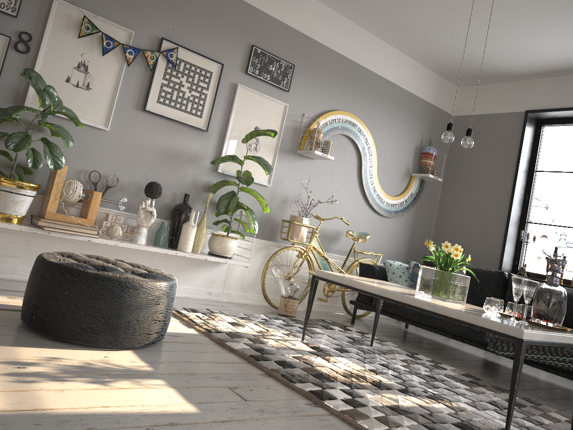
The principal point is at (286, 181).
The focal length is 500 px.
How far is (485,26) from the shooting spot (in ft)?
15.3

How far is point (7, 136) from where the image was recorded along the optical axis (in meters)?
3.08

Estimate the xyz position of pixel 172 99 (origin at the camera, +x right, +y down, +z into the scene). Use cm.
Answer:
(-92, -66, 400)

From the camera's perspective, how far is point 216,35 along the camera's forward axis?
424 cm

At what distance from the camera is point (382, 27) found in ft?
16.9

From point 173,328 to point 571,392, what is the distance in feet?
9.78

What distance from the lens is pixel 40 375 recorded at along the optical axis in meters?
1.81

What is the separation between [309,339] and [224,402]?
158 centimetres

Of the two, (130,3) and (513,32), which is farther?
(513,32)

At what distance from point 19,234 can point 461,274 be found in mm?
3592

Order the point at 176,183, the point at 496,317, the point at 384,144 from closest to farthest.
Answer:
the point at 496,317 → the point at 176,183 → the point at 384,144

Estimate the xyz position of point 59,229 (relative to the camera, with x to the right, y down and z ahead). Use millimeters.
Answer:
(-1490, 319, 3244)

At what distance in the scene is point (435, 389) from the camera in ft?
9.32

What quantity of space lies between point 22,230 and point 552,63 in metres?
5.09

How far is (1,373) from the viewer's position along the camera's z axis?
1.76m

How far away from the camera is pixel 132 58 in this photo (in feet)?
12.4

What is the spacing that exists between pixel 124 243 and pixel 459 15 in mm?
3552

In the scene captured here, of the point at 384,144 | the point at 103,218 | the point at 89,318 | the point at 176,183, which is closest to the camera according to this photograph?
the point at 89,318

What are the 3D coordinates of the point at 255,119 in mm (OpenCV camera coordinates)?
(-282, -559, 4492)

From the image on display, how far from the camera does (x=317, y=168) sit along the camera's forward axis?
5000mm

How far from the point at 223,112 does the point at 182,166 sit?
0.61 meters

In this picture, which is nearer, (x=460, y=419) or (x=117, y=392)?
(x=117, y=392)

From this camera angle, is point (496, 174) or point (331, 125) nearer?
point (331, 125)
